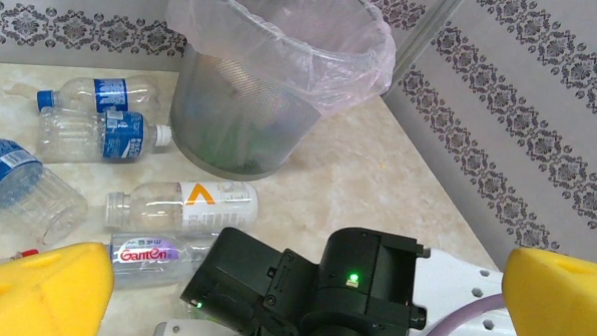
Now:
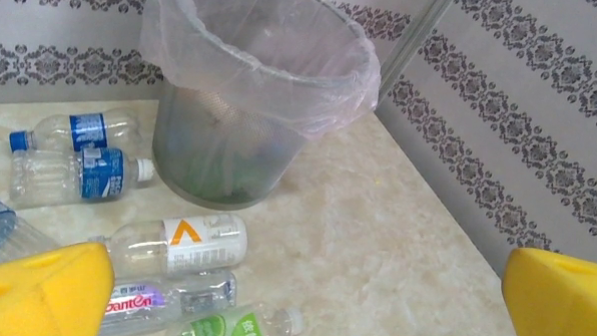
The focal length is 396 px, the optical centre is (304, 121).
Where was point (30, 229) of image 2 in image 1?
[56, 179]
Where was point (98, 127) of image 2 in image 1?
[120, 92]
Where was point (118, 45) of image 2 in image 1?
[143, 15]
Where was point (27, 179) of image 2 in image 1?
[54, 134]
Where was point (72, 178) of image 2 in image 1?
[95, 137]
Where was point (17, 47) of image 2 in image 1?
[48, 10]
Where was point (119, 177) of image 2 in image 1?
[139, 139]
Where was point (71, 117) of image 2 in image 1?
[95, 81]
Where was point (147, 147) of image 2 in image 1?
[165, 116]
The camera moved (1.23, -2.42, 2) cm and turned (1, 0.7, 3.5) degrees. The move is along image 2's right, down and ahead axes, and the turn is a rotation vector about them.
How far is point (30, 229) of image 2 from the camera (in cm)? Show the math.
Same point in image 1: (56, 179)
Lens distortion: small
With the camera's turn undone = (56, 179) rotated by (-1, -0.7, -3.5) degrees = (53, 202)
Shift in y = 202 - 229 = -27 px
Pixels from centre = 202 - 121 = 81 px
Depth = (focal length * move down - pixels from centre * move ahead) / shift = (396 * (-2.42) - 81 * 2) / (-27) = (-958.32 - 162) / (-27) = -1120.32 / (-27) = 41.5 cm
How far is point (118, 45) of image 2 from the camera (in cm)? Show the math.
Same point in image 1: (143, 15)
Lens distortion: small
With the camera's turn undone = (143, 15) rotated by (-1, -0.7, -3.5) degrees = (132, 32)
Shift in x = 132 - 118 = 14 px
Pixels from centre = 132 - 304 = -172 px
Depth = (focal length * move right - pixels from centre * move ahead) / shift = (396 * 1.23 - (-172) * 2) / 14 = (487.08 - (-344)) / 14 = 831.08 / 14 = 59.4 cm
